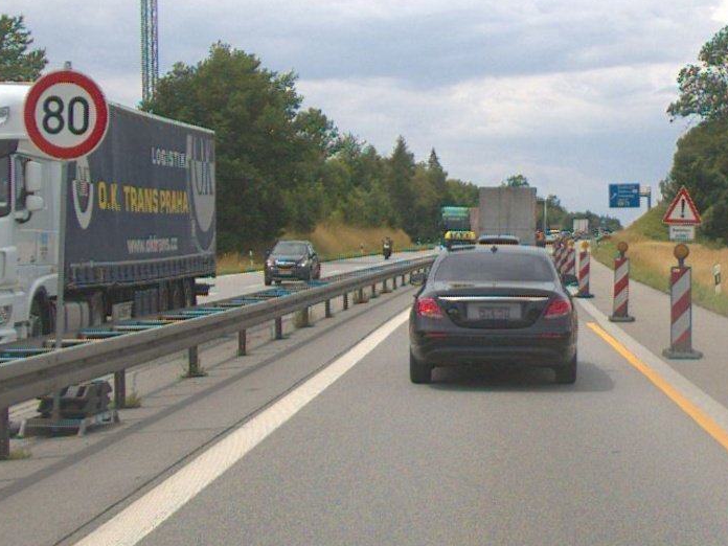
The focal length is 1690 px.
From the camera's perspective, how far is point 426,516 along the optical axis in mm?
9416

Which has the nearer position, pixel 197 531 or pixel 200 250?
pixel 197 531

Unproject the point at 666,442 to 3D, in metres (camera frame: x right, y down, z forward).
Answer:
(2.33, 1.25, 12.86)

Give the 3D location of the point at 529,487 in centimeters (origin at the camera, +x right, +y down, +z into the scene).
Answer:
(103, 128, 1048)

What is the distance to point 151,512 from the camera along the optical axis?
9636 mm

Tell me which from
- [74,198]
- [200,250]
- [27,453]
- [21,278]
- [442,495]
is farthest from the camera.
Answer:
[200,250]

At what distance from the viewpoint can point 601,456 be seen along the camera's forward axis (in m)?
12.1

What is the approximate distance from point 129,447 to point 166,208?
843 inches

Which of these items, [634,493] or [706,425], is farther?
[706,425]

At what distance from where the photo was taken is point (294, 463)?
11690 millimetres

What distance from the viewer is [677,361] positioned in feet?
70.4

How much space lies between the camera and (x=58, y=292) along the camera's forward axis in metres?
26.1

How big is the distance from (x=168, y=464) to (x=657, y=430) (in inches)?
169

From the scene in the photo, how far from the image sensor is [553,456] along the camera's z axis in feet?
39.7

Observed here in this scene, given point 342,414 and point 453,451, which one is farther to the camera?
point 342,414

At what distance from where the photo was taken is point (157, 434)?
14.3m

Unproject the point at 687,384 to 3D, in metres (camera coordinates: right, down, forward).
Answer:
(3.52, 1.16, 18.13)

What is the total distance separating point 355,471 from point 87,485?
174 centimetres

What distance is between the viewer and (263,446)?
12895mm

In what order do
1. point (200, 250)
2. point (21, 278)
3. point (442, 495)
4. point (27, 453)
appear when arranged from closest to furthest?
point (442, 495)
point (27, 453)
point (21, 278)
point (200, 250)

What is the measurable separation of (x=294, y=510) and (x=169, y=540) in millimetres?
1064

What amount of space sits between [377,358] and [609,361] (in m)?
3.15

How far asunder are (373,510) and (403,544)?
1.03 meters
